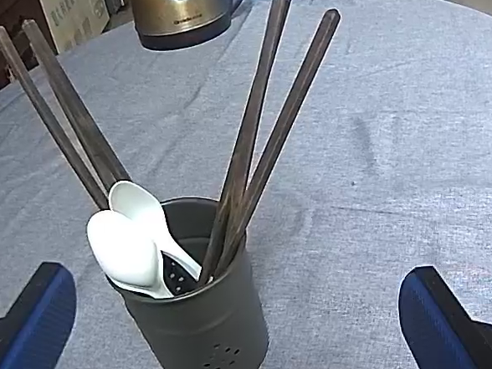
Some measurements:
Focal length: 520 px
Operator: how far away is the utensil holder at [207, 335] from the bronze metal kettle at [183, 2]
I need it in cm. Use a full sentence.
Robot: Taking depth into account, the bronze metal kettle at [183, 2] and the utensil holder at [207, 335] are 58.7 centimetres apart.
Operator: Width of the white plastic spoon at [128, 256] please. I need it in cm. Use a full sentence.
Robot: The real-world width of the white plastic spoon at [128, 256] is close to 3.0 centimetres.
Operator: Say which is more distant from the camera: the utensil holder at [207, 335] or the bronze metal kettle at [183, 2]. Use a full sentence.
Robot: Given the utensil holder at [207, 335] and the bronze metal kettle at [183, 2], the farther one from the lens is the bronze metal kettle.
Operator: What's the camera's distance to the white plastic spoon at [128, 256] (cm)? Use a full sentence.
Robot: Seen from the camera, the white plastic spoon at [128, 256] lies at a depth of 25.0 centimetres.
